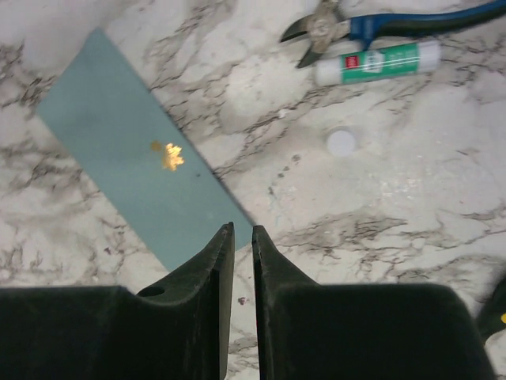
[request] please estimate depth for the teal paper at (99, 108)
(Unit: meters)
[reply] The teal paper at (99, 108) sits about 0.278 m away.
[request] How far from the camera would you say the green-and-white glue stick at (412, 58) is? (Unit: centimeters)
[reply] Its depth is about 19.4 cm.
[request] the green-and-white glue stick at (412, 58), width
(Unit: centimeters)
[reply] 1.8 cm or so.
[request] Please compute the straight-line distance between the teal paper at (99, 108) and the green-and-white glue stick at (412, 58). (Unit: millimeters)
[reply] My estimate is 255 mm.
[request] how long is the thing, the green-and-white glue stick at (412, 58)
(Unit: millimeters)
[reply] I'd guess 77 mm.
